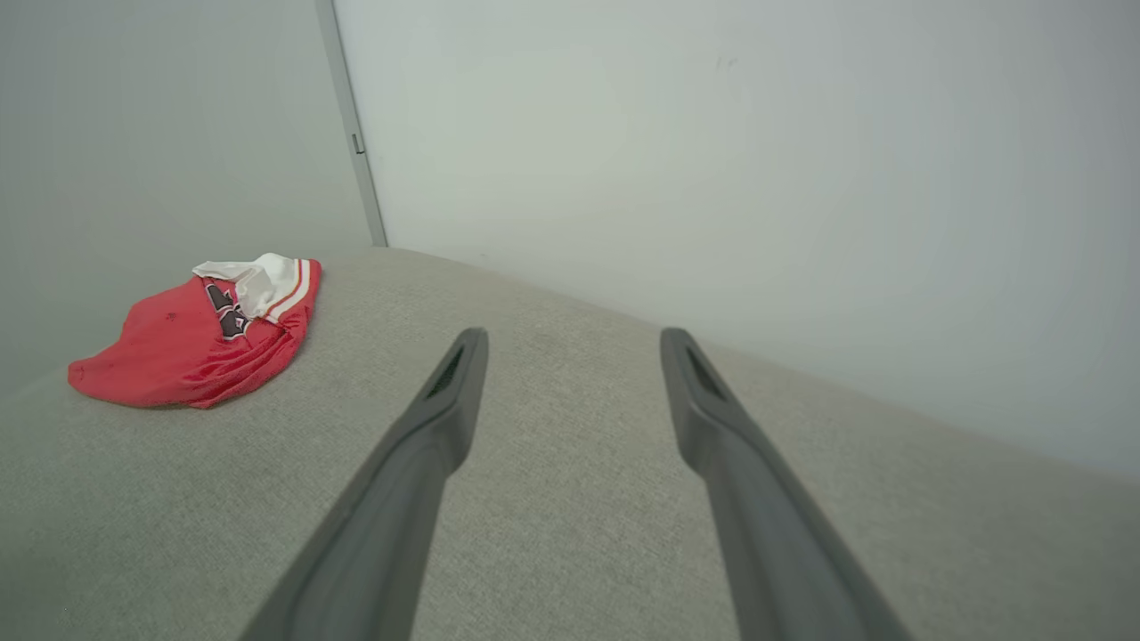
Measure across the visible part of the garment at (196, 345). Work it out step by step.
Physical size ≈ 23.8 cm
Edges: (107, 401), (321, 269)
Size in the image = √((321 - 107)² + (401 - 269)²) = 251 px
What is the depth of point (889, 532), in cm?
25.2
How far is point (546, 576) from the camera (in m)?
0.228
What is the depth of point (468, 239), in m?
0.788
